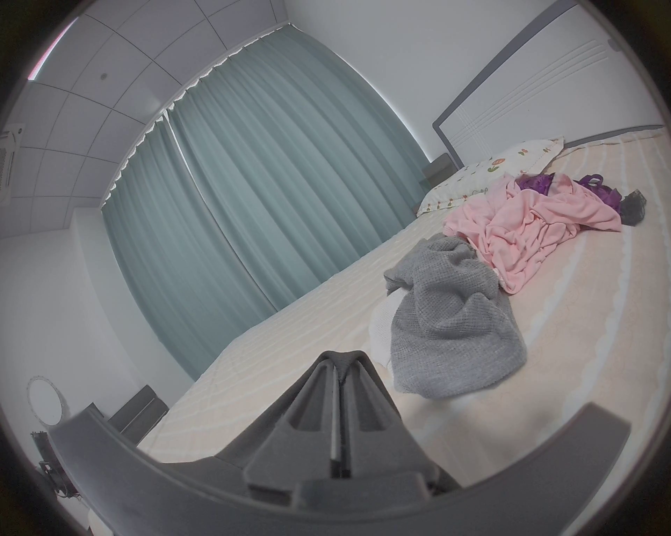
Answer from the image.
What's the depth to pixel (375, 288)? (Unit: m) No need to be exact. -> 0.5 metres
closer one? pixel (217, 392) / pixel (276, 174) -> Pixel (217, 392)
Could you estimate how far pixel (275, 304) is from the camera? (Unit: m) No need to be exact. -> 1.4 metres
